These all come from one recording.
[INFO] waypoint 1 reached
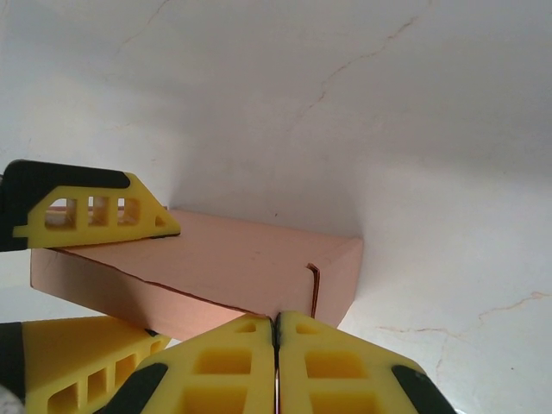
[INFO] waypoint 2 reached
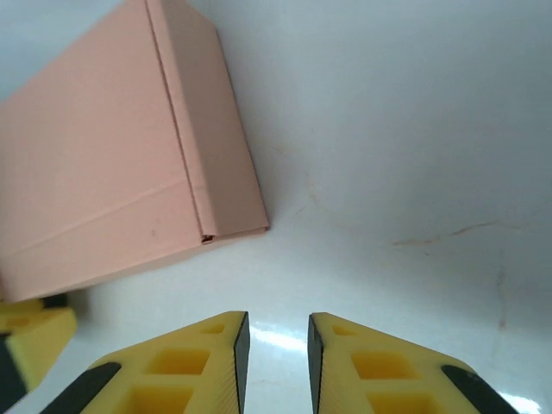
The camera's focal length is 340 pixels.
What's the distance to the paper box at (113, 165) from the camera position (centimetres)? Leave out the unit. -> 13.3
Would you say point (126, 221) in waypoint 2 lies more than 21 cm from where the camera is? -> no
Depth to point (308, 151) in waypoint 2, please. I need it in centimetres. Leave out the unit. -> 14.4
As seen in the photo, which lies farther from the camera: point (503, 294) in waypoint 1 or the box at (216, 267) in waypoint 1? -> point (503, 294) in waypoint 1
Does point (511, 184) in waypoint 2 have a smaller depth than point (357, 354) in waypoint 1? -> no
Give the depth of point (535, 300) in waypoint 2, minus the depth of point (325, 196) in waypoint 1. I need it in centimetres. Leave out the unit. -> -10.7
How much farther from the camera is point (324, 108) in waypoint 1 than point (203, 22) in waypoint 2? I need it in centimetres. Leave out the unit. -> 6.9
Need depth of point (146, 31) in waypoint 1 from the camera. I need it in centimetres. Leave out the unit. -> 27.8
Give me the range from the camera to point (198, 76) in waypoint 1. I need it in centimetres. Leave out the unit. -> 25.7
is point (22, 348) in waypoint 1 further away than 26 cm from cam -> no
